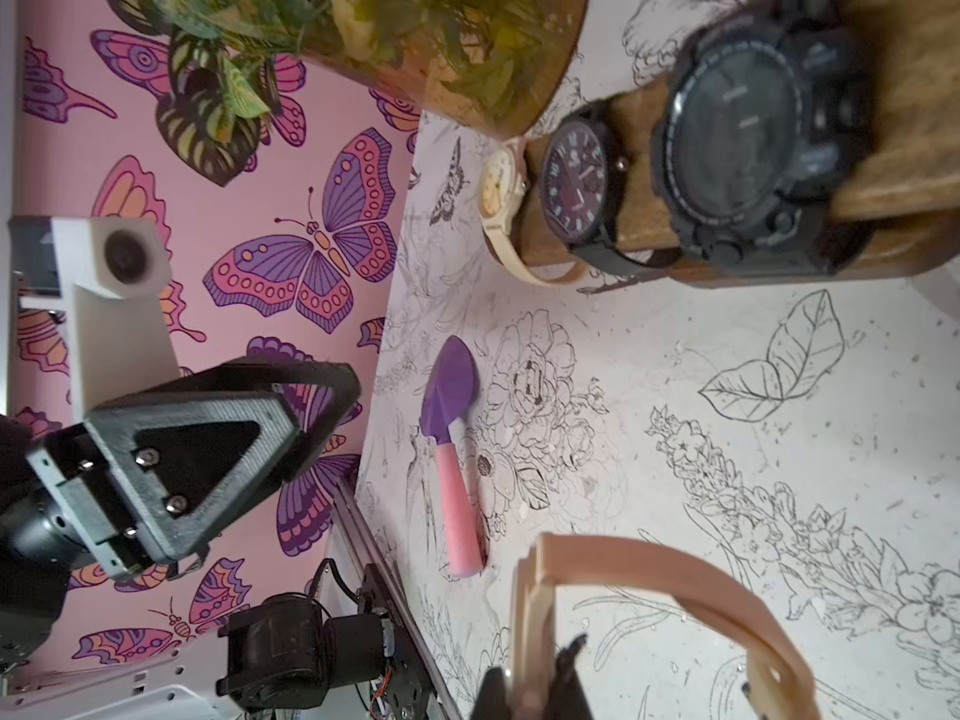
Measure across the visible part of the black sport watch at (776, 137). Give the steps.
Real size ≈ 5.1 cm
Edges: (652, 139), (868, 137)
Size in the image = sqrt((868 - 652)^2 + (139 - 137)^2) = 216 px
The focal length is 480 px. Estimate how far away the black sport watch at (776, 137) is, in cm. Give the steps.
Distance = focal length * real size / size in the image = 480 * 5.1 / 216 = 11.3 cm
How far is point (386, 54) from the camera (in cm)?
31.7
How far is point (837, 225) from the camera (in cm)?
12.2
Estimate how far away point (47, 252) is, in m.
0.199
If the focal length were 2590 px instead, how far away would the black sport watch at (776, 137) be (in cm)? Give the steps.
Distance = focal length * real size / size in the image = 2590 * 5.1 / 216 = 61.2 cm
